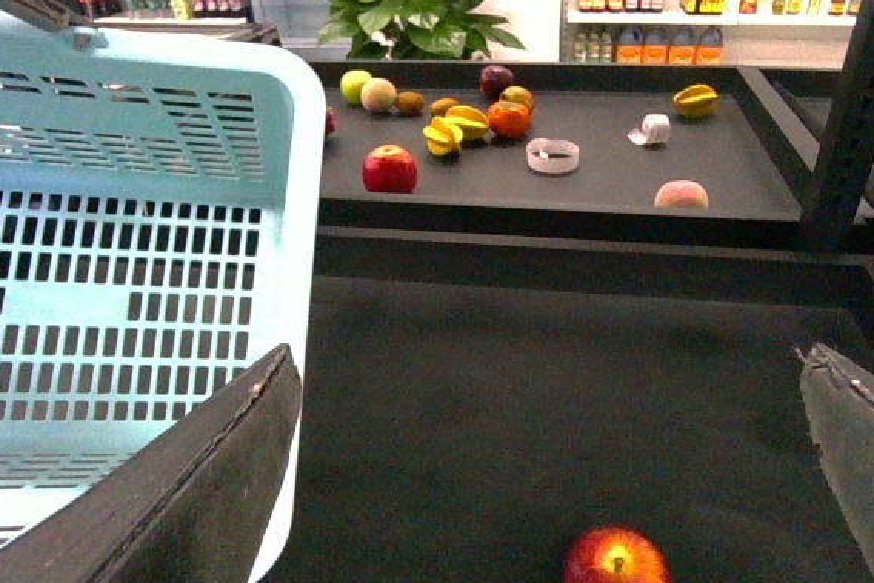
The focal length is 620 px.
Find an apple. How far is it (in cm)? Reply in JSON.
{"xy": [388, 163], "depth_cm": 103.0}
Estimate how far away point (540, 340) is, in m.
0.727
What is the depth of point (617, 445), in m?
0.599
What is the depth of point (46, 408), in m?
0.459
